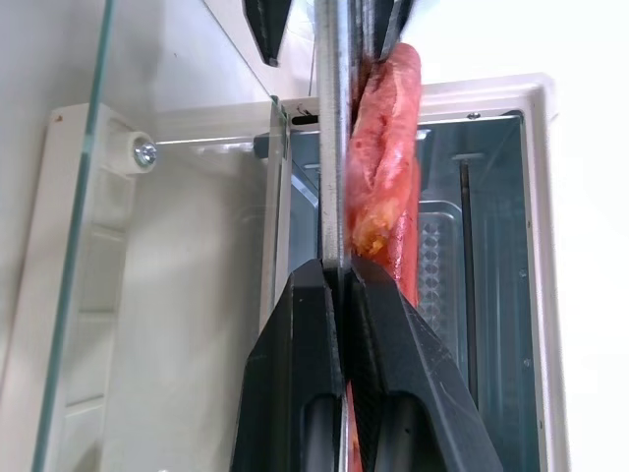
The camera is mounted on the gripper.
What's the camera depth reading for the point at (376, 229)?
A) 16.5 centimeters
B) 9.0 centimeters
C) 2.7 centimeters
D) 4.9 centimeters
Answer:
B
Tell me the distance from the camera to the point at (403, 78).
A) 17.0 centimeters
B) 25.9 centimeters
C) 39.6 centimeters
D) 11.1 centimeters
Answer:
D
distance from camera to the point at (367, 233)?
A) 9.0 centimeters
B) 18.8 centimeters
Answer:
A
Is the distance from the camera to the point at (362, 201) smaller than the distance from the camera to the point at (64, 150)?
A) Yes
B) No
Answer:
A
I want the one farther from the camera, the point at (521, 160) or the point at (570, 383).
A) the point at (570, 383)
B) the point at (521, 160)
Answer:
B
